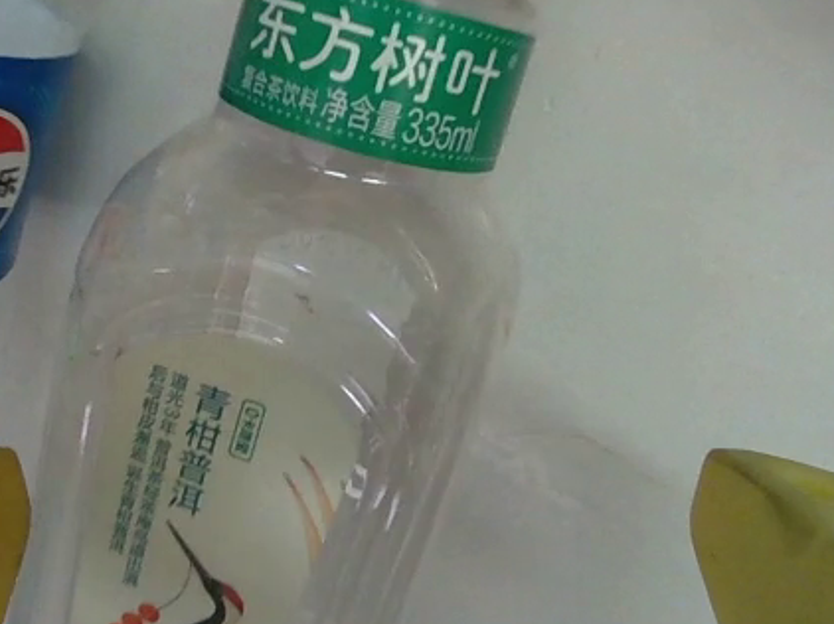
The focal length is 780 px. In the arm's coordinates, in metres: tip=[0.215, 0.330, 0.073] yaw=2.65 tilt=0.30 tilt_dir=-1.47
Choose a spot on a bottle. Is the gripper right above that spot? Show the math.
Bottle: at (295, 295)
Spot straight below the gripper: (362, 485)
Gap right in the image ~ -0.009 m
Gap up in the image ~ 0.023 m
Image right, in the arm's axes = (cos(yaw), sin(yaw)) = (cos(2.65), sin(2.65)) = (-0.882, 0.472)
Image up, in the arm's axes = (-sin(yaw), cos(yaw)) = (-0.472, -0.882)
Move = gap right * image right + gap up * image up = -0.009 * (-0.882, 0.472) + 0.023 * (-0.472, -0.882) = (-0.003, -0.025) m
Goal = tip + move = (0.215, 0.330) + (-0.003, -0.025) = (0.212, 0.305) m
Length of the move = sqrt((-0.003)**2 + (-0.025)**2) = 0.025 m
Lined up (within 0.02 m)? 0.025 >= 0.02, so no
